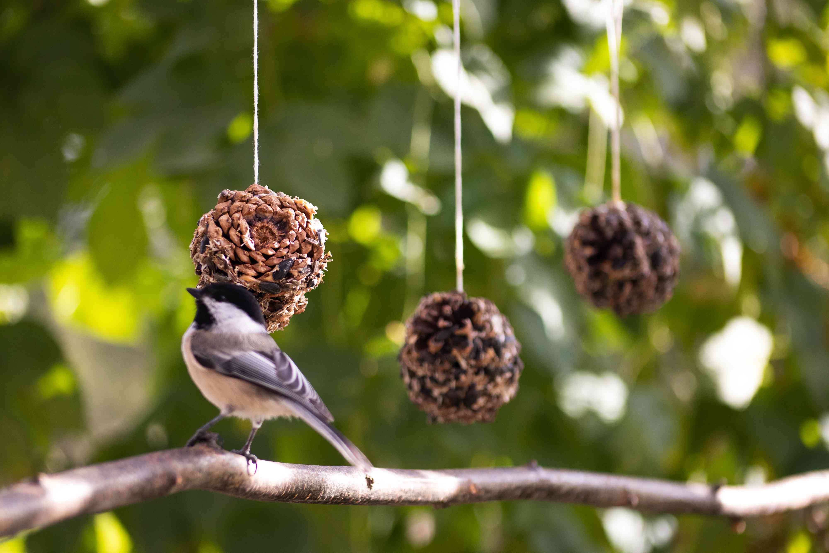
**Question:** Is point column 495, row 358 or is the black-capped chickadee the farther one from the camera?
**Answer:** Point column 495, row 358

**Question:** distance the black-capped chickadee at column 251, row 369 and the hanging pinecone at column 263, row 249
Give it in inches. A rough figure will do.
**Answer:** About 3 inches

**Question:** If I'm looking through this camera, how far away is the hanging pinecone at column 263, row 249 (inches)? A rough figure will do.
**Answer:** About 25 inches

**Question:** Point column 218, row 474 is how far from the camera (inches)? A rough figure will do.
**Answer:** About 22 inches

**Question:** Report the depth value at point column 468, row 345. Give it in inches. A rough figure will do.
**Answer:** About 30 inches

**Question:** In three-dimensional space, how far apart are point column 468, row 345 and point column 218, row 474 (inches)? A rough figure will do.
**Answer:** About 10 inches

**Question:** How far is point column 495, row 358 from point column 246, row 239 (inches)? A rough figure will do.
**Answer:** About 8 inches

